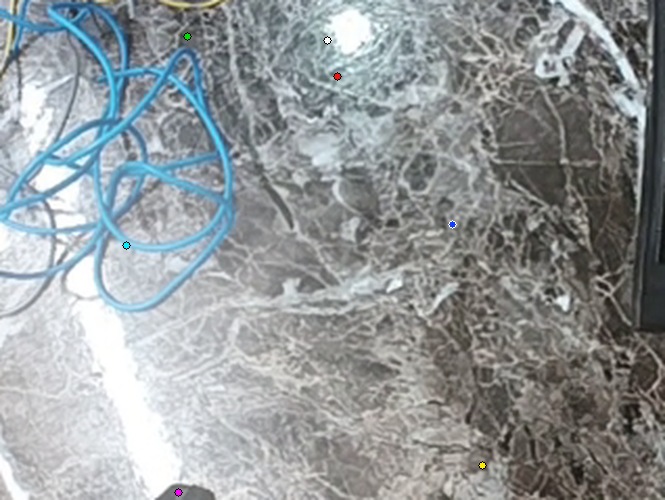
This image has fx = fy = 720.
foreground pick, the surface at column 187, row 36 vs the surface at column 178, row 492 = The surface at column 178, row 492
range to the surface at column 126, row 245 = 20.6 centimeters
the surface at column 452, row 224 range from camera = 18.9 centimeters
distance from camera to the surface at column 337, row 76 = 20.3 centimeters
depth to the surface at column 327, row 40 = 20.6 centimeters
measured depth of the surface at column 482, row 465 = 17.7 centimeters
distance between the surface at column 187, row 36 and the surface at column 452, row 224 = 10.1 centimeters
